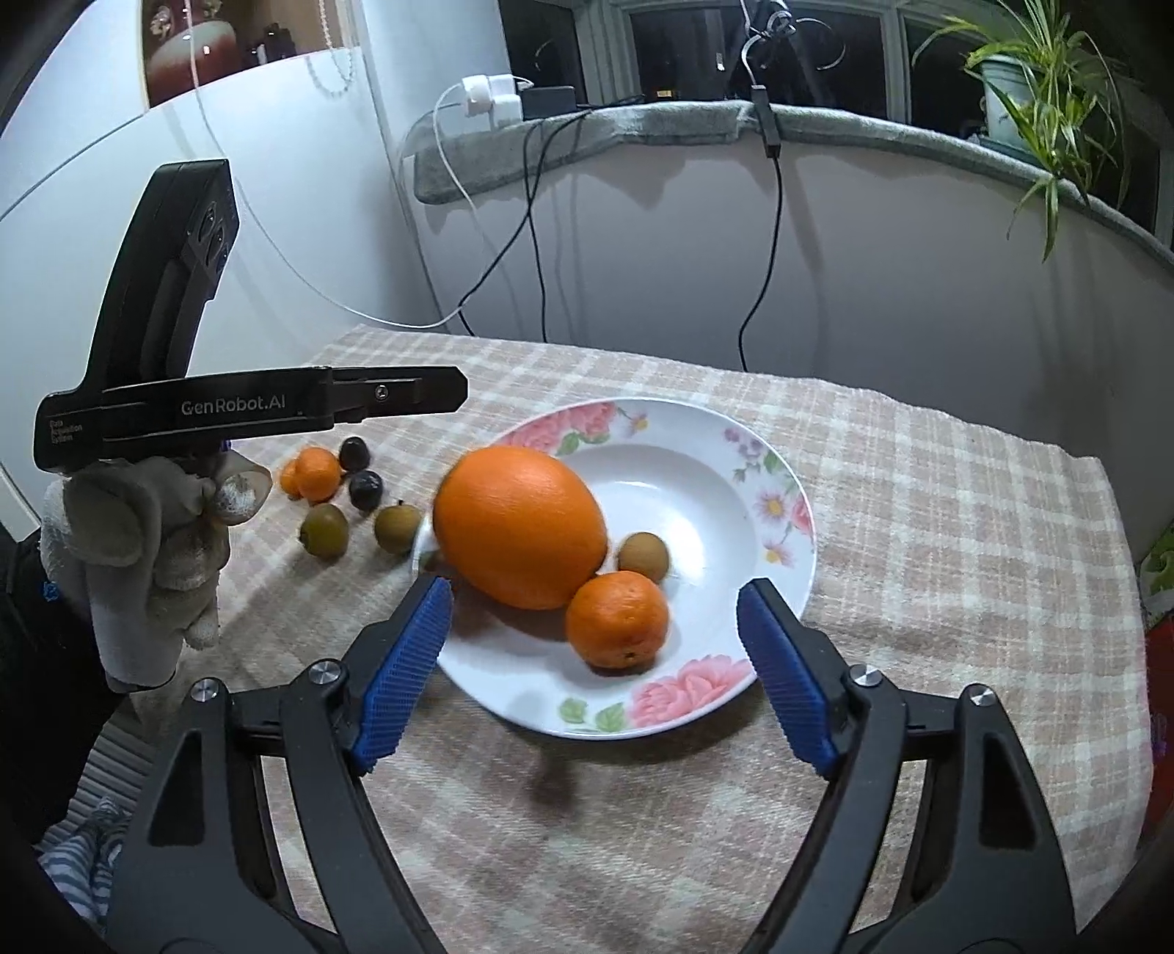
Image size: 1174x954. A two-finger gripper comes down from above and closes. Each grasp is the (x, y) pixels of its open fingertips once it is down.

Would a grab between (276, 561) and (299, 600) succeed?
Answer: No

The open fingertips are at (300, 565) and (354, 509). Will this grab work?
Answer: Yes

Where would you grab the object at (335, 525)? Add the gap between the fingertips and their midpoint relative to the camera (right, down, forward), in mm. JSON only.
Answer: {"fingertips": [[298, 567], [362, 513]], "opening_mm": 55, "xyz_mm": [-159, 47, 240]}

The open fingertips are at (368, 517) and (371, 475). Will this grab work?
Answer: Yes

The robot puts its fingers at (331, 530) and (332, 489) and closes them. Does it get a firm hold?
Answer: No

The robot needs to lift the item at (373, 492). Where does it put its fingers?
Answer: [[338, 495], [406, 490]]

